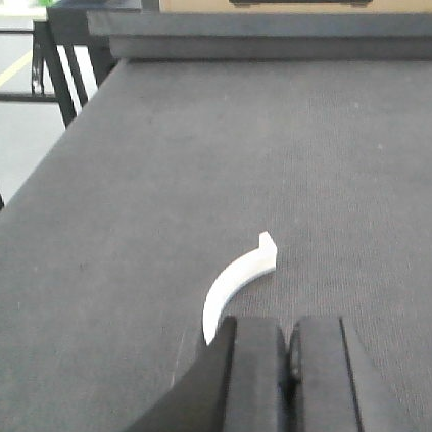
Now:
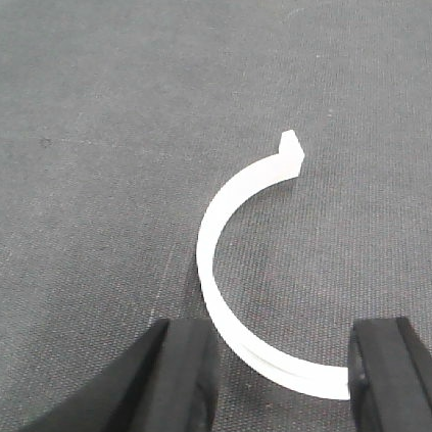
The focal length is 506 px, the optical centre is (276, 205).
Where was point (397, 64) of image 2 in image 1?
[343, 180]
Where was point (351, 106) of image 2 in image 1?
[311, 213]
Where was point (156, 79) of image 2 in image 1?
[163, 212]
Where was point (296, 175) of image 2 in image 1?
[274, 265]
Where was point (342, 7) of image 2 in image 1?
[298, 145]
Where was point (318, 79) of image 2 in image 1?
[284, 197]
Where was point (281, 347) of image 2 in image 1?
hidden
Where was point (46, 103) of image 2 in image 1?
[82, 239]
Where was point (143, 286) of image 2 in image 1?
[165, 358]
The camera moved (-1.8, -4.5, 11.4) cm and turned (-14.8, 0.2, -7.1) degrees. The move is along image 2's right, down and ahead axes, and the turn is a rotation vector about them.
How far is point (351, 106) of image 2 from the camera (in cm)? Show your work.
Match in image 1: (311, 213)
Lens distortion: small
With the camera's turn undone = (311, 213) rotated by (14.8, -0.2, 7.1) degrees = (317, 85)
Disparity in x = 317 − 351 = -34 px
Pixels from centre = 317 − 276 = 41 px
Depth = (focal length × move right − pixels from centre × move ahead) ÷ disparity = (506 × (-1.8) − 41 × 11.4) ÷ (-34) = (-910.8 − 467.4) ÷ (-34) = -1378.2 ÷ (-34) = 40.5 cm
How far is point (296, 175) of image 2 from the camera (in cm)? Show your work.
Match in image 1: (274, 265)
Lens distortion: small
With the camera's turn undone = (274, 265) rotated by (14.8, -0.2, 7.1) degrees = (273, 133)
Disparity in y = 133 − 175 = -42 px
Pixels from centre = 133 − 205 = -72 px
Depth = (focal length × move down − pixels from centre × move ahead) ÷ disparity = (506 × (-4.5) − (-72) × 11.4) ÷ (-42) = (-2277 − (-820.8)) ÷ (-42) = -1456.2 ÷ (-42) = 34.7 cm
